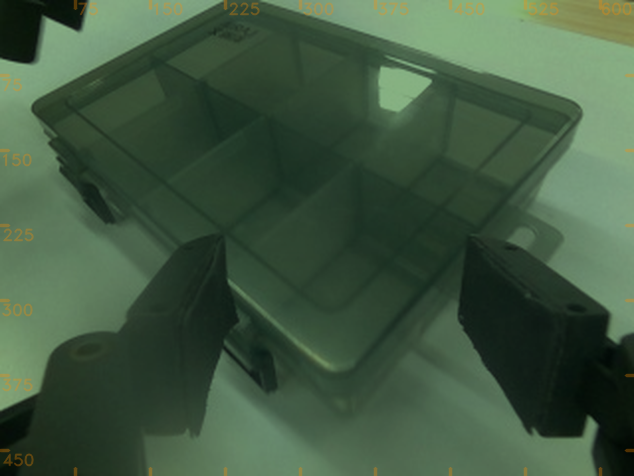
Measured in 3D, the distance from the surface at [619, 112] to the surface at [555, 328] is 0.20 metres.
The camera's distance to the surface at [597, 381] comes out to 0.06 metres.
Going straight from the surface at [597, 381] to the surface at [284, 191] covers 0.15 metres.
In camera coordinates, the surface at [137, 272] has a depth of 0.19 metres.
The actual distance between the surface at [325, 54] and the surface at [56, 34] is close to 0.28 metres.
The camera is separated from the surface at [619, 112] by 0.21 metres.
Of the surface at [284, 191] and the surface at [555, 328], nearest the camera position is the surface at [555, 328].
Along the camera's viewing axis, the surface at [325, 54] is 0.20 metres out.
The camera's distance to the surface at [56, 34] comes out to 0.35 metres.
